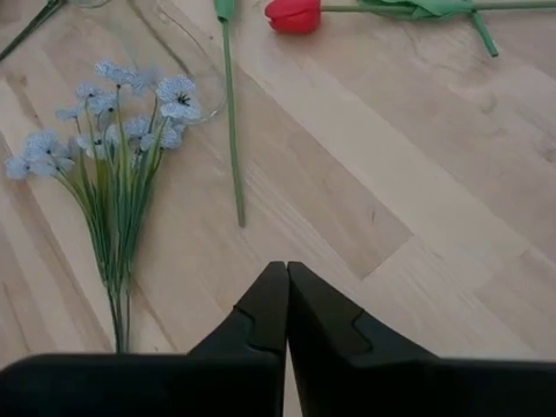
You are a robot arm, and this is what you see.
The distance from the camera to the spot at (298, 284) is nine centimetres.
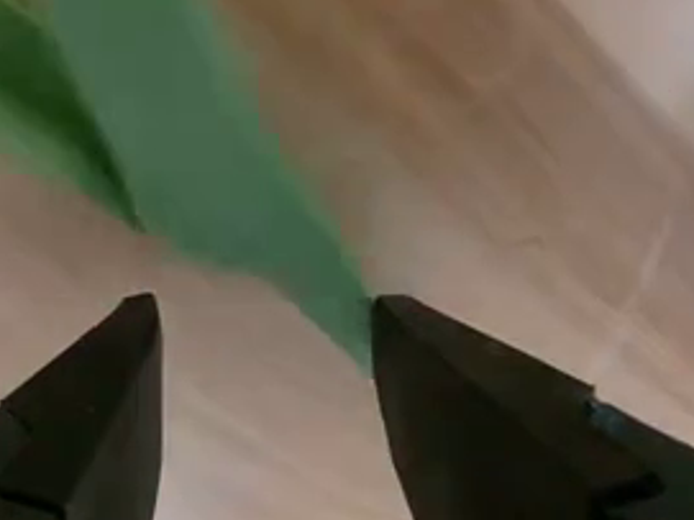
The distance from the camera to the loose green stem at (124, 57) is ten centimetres.
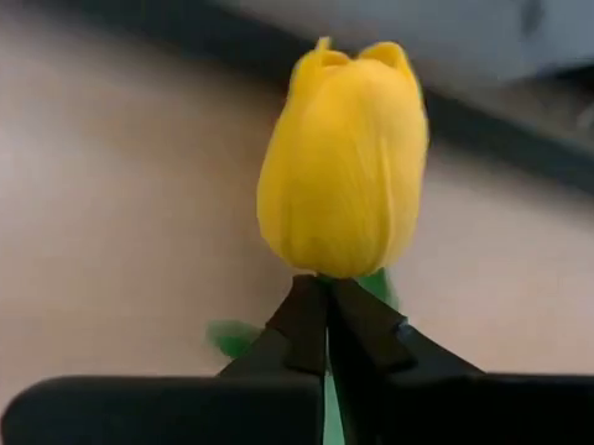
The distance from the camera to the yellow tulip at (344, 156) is nine centimetres.
